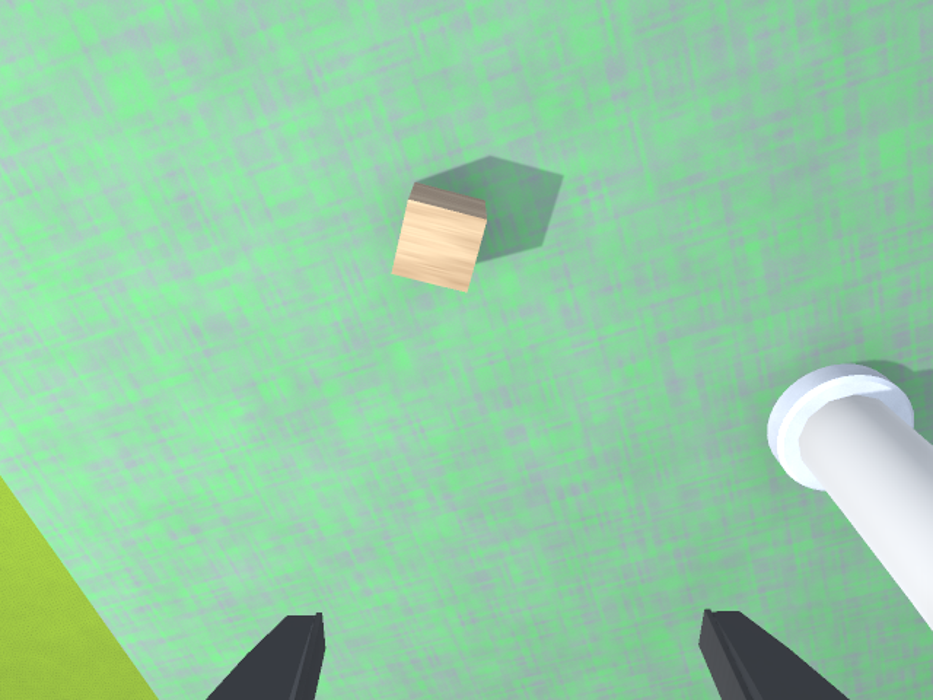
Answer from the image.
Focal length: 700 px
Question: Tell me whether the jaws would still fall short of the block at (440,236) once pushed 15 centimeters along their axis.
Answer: Yes

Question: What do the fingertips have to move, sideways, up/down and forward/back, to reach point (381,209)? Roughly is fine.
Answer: Left 5 centimeters, then up 1 centimeter, then forward 33 centimeters

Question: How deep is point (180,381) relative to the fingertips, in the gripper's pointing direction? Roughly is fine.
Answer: Approximately 34 centimeters

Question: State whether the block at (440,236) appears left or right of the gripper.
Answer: Left

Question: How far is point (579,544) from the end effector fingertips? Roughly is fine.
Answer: Approximately 42 centimeters

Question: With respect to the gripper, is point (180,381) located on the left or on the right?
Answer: Left

